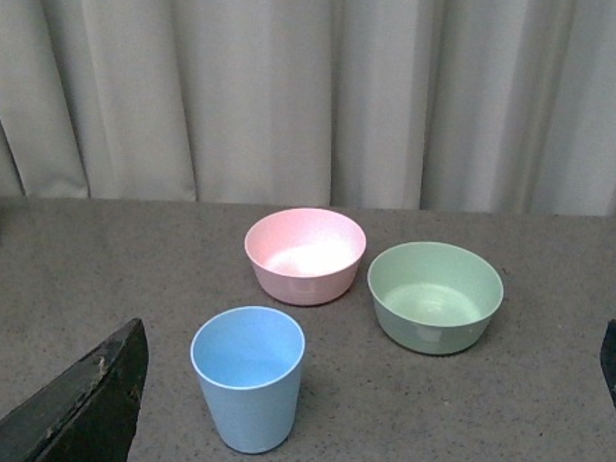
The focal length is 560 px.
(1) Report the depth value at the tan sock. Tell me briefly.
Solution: I can't answer that: there isn't a tan sock in the photo.
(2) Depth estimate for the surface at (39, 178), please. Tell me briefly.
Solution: It's about 71.4 centimeters away.
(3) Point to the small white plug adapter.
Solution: No small white plug adapter in view, so I can't say.
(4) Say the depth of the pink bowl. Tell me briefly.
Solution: That's 60.5 centimeters.
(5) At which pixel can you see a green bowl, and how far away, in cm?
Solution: (434, 297), 54.1 centimeters
